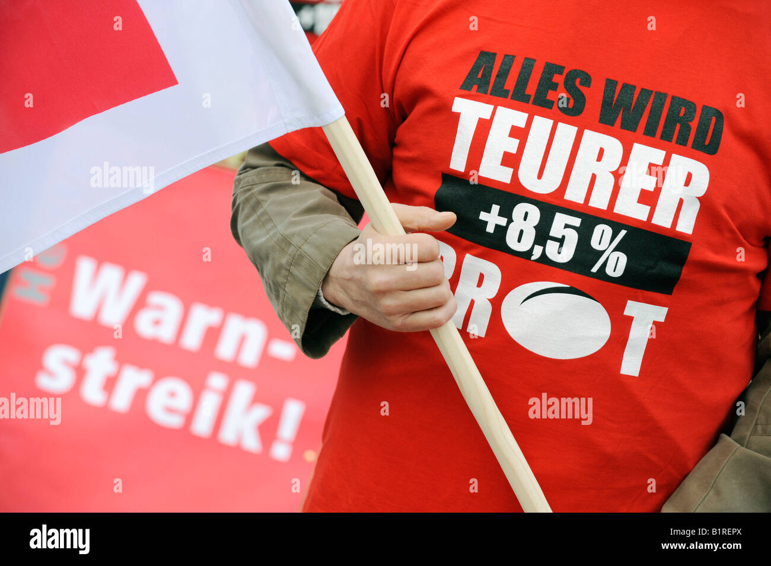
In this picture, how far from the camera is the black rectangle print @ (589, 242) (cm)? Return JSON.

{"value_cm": 98.1}

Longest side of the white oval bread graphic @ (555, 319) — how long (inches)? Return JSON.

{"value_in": 4.4}

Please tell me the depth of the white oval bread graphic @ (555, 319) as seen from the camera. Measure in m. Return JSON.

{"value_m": 0.993}

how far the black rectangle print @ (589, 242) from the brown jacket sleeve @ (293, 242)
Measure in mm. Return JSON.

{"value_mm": 294}

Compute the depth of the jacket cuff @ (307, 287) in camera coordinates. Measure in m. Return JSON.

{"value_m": 1.014}

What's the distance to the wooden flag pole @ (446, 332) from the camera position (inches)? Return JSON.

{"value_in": 37.4}

